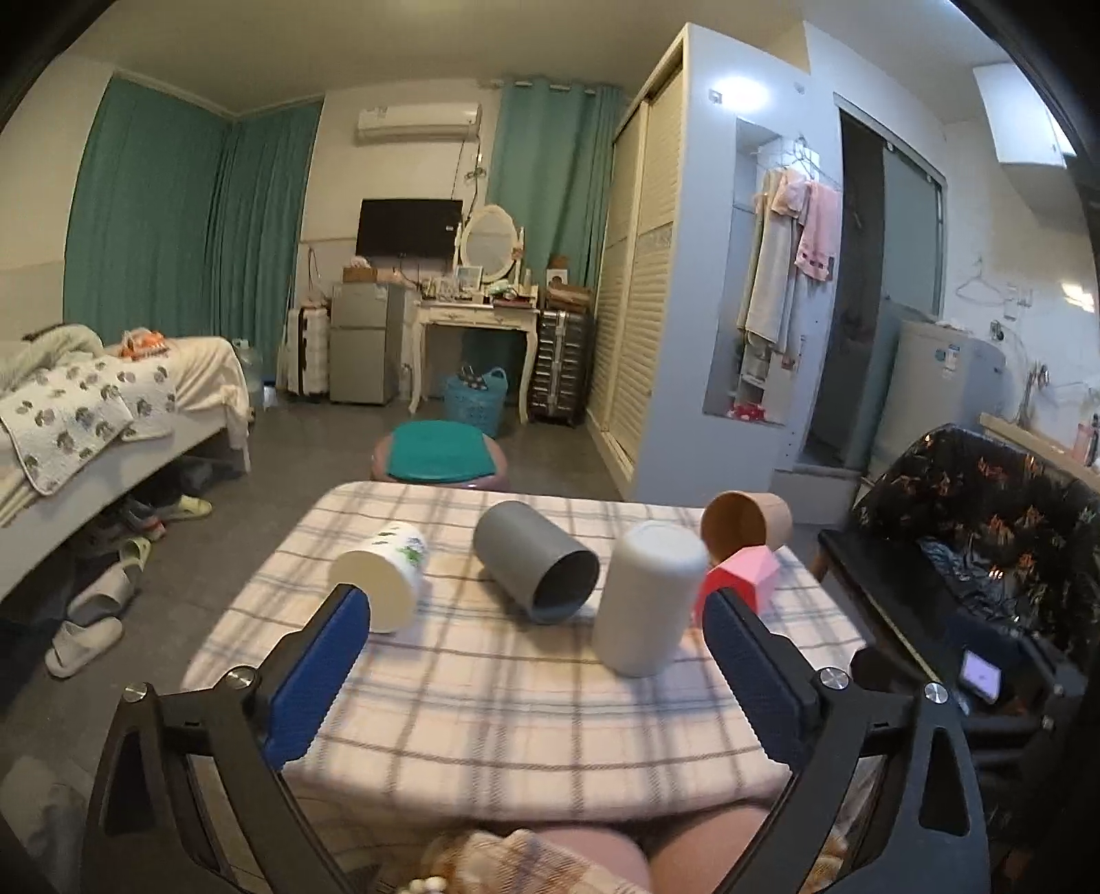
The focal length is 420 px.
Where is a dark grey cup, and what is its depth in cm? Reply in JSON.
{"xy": [537, 561], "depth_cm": 31.3}
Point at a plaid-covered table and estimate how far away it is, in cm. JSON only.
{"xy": [523, 716], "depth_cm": 24.3}
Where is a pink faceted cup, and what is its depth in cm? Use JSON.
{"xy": [740, 575], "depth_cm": 30.8}
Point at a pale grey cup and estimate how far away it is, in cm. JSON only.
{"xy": [650, 595], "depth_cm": 25.8}
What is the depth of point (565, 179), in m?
2.387
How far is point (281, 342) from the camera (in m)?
2.690
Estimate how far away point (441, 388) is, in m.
2.812
